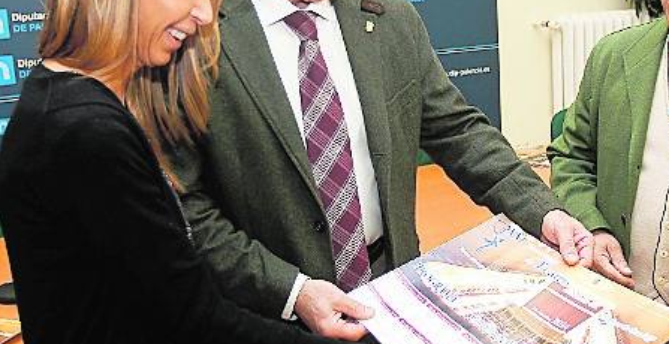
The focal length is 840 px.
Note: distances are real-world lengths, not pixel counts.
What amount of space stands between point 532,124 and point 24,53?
9.63 ft

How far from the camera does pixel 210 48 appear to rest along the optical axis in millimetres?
1293

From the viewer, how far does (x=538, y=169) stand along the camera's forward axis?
124 inches

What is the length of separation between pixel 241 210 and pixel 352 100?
0.28 meters

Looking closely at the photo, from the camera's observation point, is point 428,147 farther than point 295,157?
Yes

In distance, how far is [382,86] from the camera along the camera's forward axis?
1530mm

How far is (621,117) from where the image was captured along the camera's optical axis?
67.1 inches

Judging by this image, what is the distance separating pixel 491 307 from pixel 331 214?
340 millimetres

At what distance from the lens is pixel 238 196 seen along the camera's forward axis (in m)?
1.44

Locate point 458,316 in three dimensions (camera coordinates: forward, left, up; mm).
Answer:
(1307, -192, -222)

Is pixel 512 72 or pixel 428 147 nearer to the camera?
pixel 428 147

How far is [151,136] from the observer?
4.31 ft

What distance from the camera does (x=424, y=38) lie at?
165cm

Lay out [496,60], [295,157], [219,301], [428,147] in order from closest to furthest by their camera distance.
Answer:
[219,301] → [295,157] → [428,147] → [496,60]

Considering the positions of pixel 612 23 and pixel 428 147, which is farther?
pixel 612 23

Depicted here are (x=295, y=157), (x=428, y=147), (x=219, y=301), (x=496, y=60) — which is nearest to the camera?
(x=219, y=301)

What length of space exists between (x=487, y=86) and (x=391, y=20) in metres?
3.30

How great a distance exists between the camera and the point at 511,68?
16.5 ft

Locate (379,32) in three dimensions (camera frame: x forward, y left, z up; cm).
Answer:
(156, -8, 26)

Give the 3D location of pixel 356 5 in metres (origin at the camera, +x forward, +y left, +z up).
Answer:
(1.56, -0.04, 0.31)

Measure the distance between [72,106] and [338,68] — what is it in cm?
61

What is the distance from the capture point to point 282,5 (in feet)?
4.84

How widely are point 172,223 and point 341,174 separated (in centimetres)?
47
